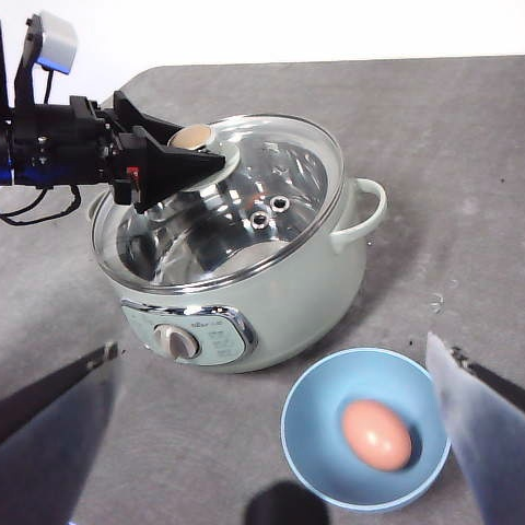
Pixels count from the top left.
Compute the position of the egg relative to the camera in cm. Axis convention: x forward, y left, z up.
(35.7, -7.0, -12.4)

